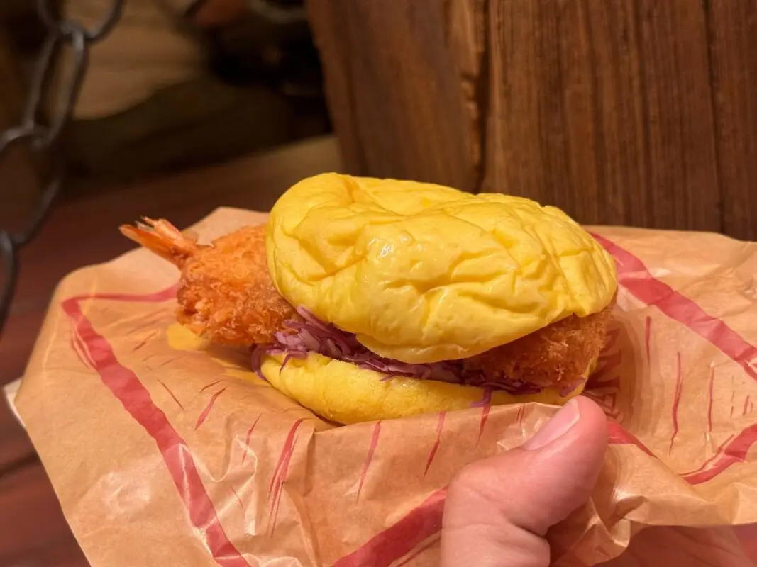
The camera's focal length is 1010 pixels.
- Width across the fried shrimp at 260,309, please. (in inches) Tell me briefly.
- For the fried shrimp at 260,309, the width is 1.3 in.
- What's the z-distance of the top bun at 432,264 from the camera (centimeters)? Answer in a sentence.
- In camera coordinates, the top bun at 432,264 has a depth of 24.8 cm.
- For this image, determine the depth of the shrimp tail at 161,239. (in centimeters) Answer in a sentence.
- From the lens, the shrimp tail at 161,239 is about 31.0 cm away.
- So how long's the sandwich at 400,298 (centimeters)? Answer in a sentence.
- The overall length of the sandwich at 400,298 works out to 12.8 cm.
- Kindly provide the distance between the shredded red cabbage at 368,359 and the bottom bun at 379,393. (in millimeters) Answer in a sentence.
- Taking depth into account, the shredded red cabbage at 368,359 and the bottom bun at 379,393 are 10 mm apart.
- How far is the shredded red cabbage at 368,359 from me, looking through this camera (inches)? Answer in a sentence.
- Measured from the camera, the shredded red cabbage at 368,359 is 10.5 in away.
